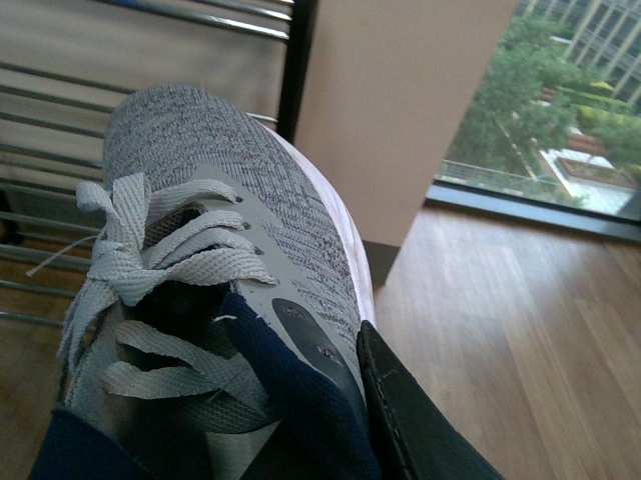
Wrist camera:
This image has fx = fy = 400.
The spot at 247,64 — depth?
I'd say 51.1 cm.
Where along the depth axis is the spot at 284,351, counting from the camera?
Roughly 6.8 cm.
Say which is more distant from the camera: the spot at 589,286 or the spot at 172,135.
The spot at 589,286 is the more distant one.
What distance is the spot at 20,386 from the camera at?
Estimated at 65.3 cm.
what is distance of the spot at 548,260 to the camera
Around 107.3 cm.
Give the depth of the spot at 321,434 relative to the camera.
Its depth is about 6.2 cm.
